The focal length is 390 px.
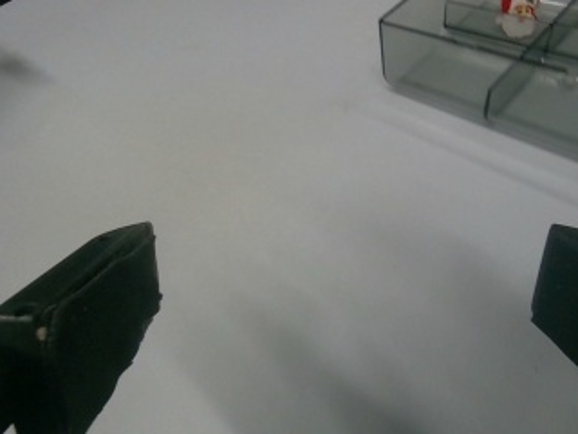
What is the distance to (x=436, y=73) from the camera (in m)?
0.190

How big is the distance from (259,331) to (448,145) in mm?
129

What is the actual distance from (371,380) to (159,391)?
0.274 feet

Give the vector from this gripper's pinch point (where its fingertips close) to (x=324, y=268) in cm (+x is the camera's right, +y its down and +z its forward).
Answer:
(0.2, 1.6, 6.0)

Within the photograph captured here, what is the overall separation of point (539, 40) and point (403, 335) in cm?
16.2

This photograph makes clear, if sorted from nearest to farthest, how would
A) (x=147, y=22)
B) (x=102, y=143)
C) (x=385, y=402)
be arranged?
1. (x=385, y=402)
2. (x=102, y=143)
3. (x=147, y=22)

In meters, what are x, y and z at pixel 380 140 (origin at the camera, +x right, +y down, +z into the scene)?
(0.049, -0.041, 0.208)

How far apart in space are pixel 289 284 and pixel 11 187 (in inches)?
8.05

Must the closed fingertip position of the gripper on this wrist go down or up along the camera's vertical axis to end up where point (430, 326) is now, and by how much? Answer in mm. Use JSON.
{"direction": "down", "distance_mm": 35}

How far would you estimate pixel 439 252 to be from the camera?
0.164 meters

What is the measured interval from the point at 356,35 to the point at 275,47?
2.30 inches

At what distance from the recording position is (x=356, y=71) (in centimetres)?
24.7

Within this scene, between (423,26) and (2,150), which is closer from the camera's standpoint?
(423,26)

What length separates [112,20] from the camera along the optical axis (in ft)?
1.226

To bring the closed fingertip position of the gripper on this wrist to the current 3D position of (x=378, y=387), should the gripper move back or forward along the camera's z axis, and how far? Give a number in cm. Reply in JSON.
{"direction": "forward", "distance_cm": 2.7}

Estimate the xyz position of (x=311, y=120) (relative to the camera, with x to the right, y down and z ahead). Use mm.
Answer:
(14, -57, 229)

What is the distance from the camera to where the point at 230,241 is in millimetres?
192

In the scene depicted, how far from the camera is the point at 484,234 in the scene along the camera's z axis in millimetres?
163

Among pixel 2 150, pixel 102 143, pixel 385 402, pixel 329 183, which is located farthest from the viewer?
pixel 2 150

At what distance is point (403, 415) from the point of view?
13.2cm

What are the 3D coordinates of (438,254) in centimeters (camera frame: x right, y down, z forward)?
(6.3, 1.6, 16.3)

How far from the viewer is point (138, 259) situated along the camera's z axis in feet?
0.264

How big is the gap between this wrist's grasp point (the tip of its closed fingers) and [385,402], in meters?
0.066

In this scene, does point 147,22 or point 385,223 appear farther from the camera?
point 147,22

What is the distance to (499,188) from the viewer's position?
0.572 feet

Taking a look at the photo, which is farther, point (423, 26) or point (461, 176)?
point (423, 26)

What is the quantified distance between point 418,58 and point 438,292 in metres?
0.115
